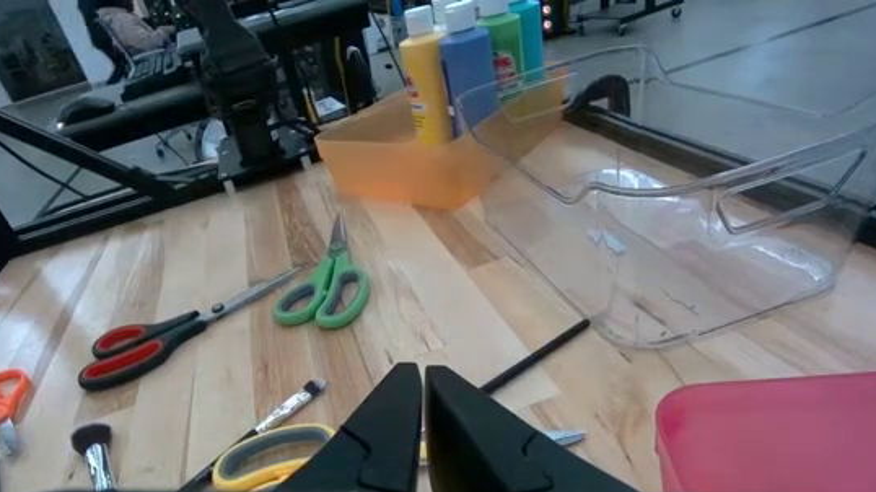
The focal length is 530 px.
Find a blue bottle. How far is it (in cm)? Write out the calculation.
Location: (464, 48)
Opposite edges: (443, 71), (493, 63)
Apparent span = sqrt((493 - 443)**2 + (71 - 63)**2) = 51 px
True span ~ 4.8 cm
Distance from the camera = focal length * true span / apparent span = 530 * 4.8 / 51 = 49.9 cm
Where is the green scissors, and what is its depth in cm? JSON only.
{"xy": [334, 274], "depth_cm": 45.0}
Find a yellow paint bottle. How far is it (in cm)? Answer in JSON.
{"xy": [422, 59], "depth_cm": 49.3}
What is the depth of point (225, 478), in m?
0.29
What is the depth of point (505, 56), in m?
0.53
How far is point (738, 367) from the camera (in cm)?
28.0
